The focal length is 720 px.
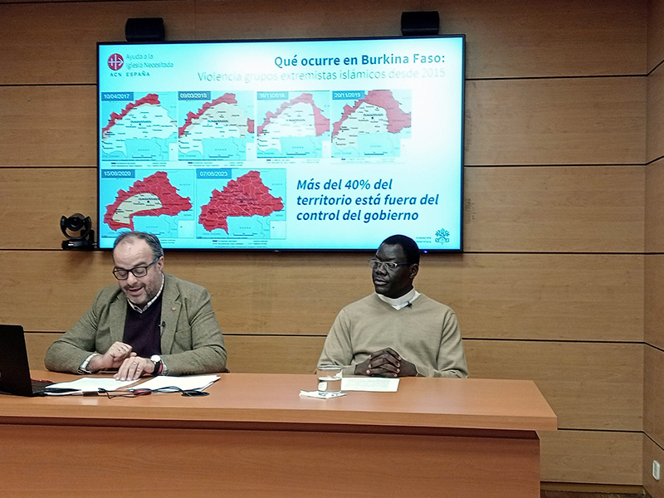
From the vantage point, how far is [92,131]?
4494 mm

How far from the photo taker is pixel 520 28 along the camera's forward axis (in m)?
4.16

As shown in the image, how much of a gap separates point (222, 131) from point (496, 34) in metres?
1.73

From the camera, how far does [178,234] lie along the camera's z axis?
439 centimetres

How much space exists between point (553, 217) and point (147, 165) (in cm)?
245

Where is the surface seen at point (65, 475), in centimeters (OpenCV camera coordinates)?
(-91, 77, 249)

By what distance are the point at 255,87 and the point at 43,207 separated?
1.53m

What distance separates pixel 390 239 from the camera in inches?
135

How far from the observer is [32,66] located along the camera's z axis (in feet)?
14.9

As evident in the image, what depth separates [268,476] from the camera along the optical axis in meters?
2.39

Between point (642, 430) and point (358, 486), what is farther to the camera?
point (642, 430)

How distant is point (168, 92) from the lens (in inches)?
173

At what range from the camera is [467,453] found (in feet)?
7.47

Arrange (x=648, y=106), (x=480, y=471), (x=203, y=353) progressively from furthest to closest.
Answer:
1. (x=648, y=106)
2. (x=203, y=353)
3. (x=480, y=471)

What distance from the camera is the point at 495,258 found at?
13.8 ft

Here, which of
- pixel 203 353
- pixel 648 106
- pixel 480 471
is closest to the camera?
pixel 480 471

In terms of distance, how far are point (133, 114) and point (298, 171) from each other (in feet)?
3.52

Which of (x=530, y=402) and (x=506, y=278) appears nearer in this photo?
(x=530, y=402)

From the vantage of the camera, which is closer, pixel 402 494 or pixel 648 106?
pixel 402 494

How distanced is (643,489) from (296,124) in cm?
295

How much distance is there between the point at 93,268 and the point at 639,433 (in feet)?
11.2

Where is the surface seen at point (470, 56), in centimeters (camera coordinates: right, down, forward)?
(82, -114, 420)

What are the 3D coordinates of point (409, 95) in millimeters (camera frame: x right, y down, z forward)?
(456, -899, 4182)
